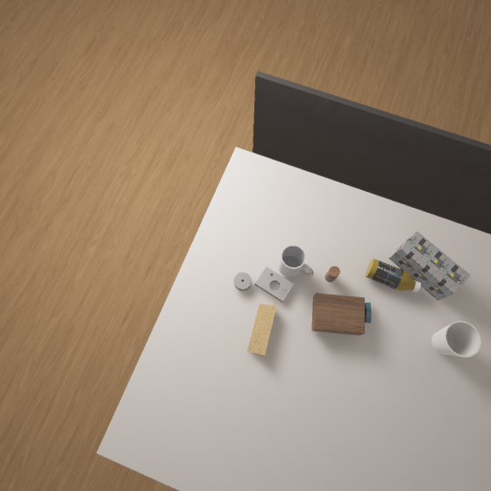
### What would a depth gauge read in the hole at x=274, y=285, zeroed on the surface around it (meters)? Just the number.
0.012

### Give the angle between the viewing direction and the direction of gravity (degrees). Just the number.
18

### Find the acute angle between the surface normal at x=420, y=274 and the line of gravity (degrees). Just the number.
90

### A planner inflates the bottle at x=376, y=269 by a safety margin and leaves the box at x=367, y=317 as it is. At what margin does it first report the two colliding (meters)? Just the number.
0.062

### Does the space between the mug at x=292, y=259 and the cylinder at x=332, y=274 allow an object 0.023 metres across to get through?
yes

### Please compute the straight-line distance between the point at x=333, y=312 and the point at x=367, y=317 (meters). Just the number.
0.106

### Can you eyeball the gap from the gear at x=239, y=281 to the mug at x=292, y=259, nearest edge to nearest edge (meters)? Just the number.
0.086

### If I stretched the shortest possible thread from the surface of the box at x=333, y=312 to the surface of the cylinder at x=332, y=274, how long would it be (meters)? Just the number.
0.046

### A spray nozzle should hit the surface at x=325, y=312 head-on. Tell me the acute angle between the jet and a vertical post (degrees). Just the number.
0

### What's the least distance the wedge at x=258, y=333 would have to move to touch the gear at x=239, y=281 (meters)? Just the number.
0.052

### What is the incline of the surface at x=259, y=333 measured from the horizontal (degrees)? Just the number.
37

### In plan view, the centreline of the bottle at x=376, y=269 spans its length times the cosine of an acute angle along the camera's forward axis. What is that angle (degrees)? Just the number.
67

